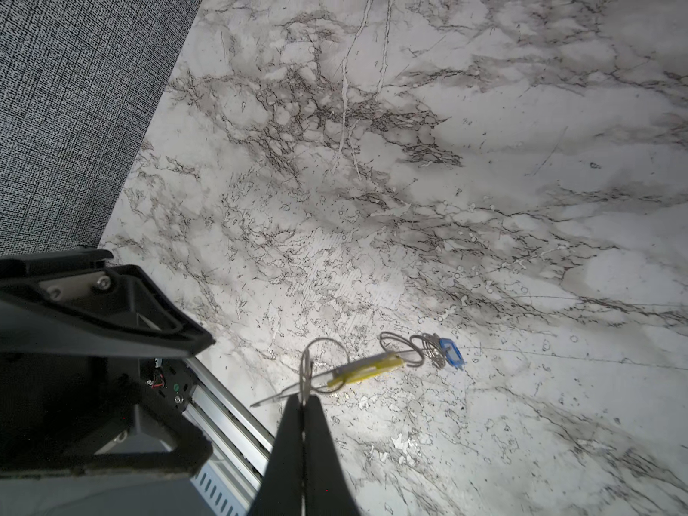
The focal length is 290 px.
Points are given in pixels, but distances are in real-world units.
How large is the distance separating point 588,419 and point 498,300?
113mm

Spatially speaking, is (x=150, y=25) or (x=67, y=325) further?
(x=150, y=25)

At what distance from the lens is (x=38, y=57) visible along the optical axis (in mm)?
389

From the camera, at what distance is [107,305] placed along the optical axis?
128 mm

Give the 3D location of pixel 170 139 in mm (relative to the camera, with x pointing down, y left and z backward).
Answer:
(-207, 325, -492)

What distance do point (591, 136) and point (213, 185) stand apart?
0.473 m

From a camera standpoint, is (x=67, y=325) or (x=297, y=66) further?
(x=297, y=66)

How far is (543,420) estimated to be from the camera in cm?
29.9

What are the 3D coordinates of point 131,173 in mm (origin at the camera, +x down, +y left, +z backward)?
(-156, 420, -514)

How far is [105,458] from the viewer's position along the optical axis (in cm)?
10.4

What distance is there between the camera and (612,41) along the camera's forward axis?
313 millimetres

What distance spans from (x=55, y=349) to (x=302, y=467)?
0.103 m

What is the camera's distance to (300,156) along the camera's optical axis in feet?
1.326

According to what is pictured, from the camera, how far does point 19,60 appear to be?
1.223ft

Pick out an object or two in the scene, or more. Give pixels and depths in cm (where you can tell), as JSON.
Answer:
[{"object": "blue key", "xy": [450, 350], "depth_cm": 32.5}, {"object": "yellow key", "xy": [366, 369]}]

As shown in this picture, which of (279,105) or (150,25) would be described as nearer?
(279,105)

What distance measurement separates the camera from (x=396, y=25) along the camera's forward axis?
1.252ft
